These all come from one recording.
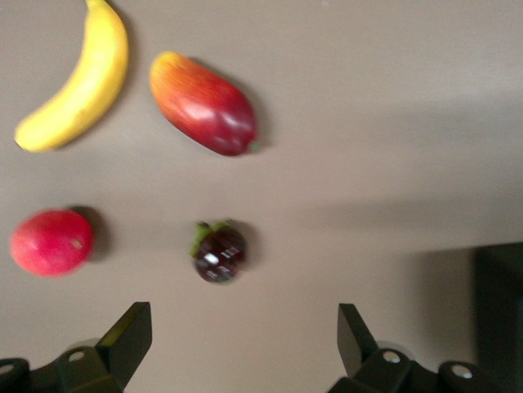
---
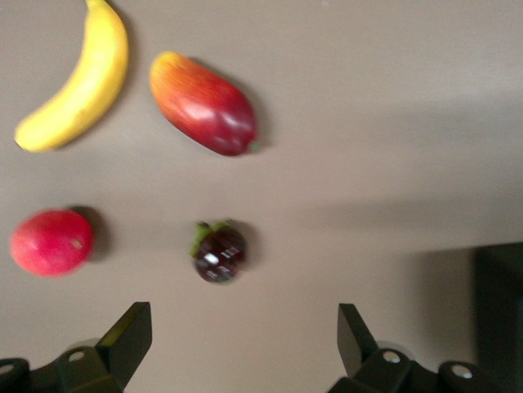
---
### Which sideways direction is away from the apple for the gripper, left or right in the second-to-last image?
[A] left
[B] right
[B] right

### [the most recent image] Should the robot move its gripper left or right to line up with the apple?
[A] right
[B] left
[B] left

